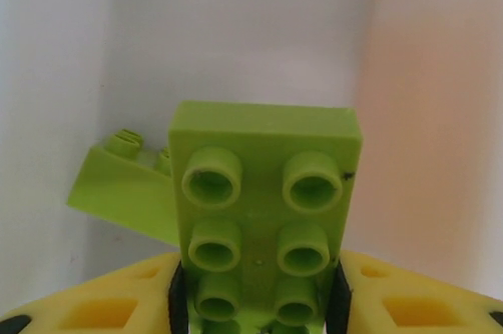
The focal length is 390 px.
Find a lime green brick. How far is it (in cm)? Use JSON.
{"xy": [264, 173], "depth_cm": 6.5}
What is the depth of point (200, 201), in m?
0.07
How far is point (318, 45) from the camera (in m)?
0.15
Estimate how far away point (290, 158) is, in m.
0.06
